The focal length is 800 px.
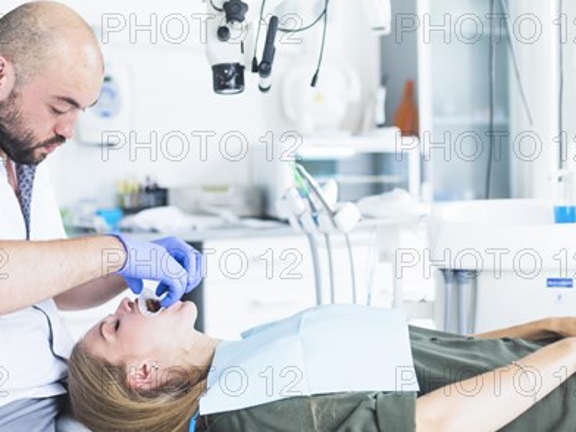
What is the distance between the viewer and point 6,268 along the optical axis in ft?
3.58

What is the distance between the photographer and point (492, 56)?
318 cm

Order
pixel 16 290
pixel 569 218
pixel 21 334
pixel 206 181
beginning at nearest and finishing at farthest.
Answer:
pixel 16 290 → pixel 21 334 → pixel 569 218 → pixel 206 181

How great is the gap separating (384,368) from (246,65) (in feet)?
2.00

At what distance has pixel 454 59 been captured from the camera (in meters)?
3.21

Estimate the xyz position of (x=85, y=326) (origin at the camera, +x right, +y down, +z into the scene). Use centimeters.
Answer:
(-63, 35, 247)

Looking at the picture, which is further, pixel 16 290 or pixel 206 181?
pixel 206 181

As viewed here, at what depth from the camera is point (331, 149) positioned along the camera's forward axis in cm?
286

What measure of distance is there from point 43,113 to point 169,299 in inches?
15.2

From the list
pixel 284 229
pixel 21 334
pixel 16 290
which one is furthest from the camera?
pixel 284 229

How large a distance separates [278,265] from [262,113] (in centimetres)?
80

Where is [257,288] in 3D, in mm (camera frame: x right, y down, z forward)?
(-98, 236, 2591)

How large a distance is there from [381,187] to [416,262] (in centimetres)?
33

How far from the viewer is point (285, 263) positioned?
2.64m

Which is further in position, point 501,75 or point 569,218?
point 501,75

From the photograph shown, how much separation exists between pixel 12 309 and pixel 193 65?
6.85 feet

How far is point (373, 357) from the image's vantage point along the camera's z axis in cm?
126

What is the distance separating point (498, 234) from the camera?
65.0 inches

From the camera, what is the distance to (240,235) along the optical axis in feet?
8.35

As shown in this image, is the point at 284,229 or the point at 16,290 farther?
the point at 284,229

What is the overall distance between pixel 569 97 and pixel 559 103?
0.48m

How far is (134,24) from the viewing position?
2.95 metres

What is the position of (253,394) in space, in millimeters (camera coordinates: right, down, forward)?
(-50, 257, 1155)
